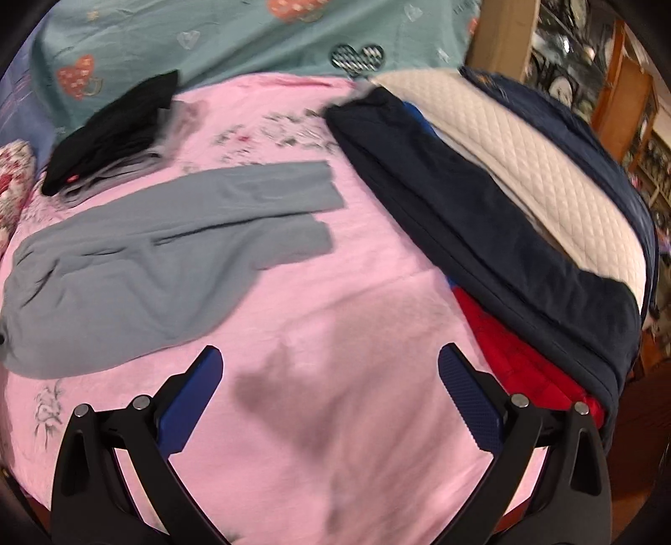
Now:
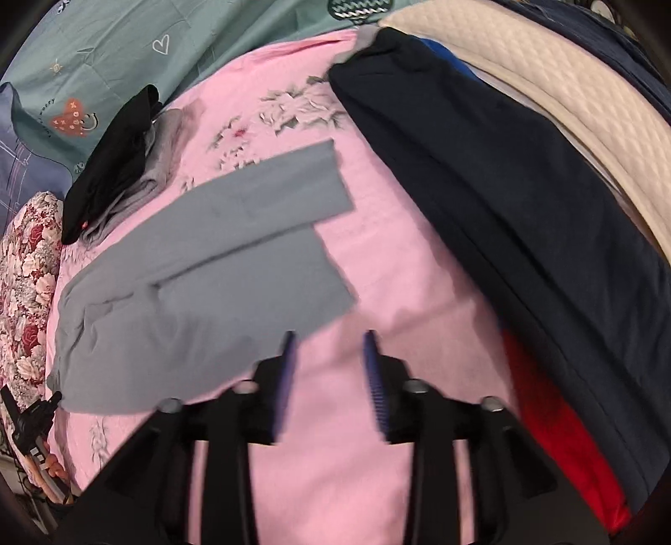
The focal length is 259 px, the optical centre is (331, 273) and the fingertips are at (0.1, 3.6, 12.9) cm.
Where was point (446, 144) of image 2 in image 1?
[413, 178]
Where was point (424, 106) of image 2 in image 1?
[398, 151]
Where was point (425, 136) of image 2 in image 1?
[399, 171]
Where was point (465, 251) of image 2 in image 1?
[426, 242]
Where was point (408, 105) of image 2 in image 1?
[387, 148]
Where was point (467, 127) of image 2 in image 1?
[427, 170]
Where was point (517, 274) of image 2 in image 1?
[461, 257]
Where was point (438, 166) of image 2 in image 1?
[407, 191]
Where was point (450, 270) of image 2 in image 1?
[415, 254]
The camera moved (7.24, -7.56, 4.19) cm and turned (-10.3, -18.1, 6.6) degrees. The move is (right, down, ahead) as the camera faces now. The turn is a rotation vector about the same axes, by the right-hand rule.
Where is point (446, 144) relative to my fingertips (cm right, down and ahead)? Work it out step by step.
Match in image 1: (413, 178)
Lens distortion: too large to triangulate
Depth by eye ≈ 19.4 cm
Right of the camera ≈ 10.3 cm
Down from the camera ≈ -11.6 cm
From the fingertips = (right, down, depth) - fingertips = (10.3, -11.6, 19.4) - (0.1, 3.6, 12.9) = (10.2, -15.2, 6.5) cm
If I closed now, would that point be between the fingertips? no
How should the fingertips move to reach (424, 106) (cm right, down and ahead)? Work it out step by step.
Match in image 1: (398, 151)
Lens distortion: too large to triangulate
Depth by eye ≈ 22.0 cm
Right of the camera ≈ 9.9 cm
Down from the camera ≈ -17.8 cm
From the fingertips = (right, down, depth) - fingertips = (9.9, -17.8, 22.0) - (0.1, 3.6, 12.9) = (9.8, -21.4, 9.1) cm
If I closed now, would that point be between the fingertips? no
